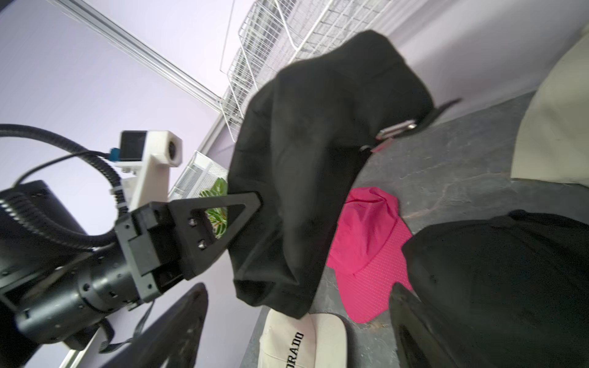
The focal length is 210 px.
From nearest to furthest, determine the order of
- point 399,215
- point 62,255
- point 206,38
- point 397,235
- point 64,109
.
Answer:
1. point 62,255
2. point 397,235
3. point 399,215
4. point 206,38
5. point 64,109

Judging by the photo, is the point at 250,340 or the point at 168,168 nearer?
the point at 168,168

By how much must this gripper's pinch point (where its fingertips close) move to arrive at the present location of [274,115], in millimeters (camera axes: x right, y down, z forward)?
(-14, -87, 30)

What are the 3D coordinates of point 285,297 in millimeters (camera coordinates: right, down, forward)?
(-9, 96, 180)

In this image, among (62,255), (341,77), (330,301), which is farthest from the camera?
(330,301)

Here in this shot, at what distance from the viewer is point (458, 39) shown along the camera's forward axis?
30.0 cm

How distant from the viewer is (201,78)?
2.108ft

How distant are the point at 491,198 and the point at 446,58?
0.688 ft

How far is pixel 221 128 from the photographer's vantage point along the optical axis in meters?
0.69

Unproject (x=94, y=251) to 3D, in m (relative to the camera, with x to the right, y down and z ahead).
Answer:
(-0.164, 0.055, 0.167)

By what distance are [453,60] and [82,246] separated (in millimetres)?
498

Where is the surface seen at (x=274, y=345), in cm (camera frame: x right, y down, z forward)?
(-4.0, 29.2, 38.8)

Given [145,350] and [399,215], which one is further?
[399,215]

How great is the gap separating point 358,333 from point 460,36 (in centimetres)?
45.1

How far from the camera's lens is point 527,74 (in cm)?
29.4

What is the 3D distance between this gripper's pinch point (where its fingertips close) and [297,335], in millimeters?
375

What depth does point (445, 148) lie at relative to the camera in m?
0.37

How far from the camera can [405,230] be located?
348 millimetres

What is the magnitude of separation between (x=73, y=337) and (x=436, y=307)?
0.32m

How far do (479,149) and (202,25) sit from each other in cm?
58.1

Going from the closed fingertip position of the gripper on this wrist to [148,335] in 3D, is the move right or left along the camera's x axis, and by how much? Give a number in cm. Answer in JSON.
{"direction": "left", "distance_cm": 4.9}

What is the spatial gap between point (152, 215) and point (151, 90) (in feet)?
2.12

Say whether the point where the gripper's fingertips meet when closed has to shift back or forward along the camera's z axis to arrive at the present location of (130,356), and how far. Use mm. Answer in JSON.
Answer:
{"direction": "back", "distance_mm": 35}

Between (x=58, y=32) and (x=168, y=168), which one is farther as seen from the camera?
(x=58, y=32)

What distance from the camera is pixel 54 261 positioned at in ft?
0.52

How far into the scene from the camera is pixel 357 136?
11.1 cm

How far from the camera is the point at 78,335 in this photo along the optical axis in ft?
0.53
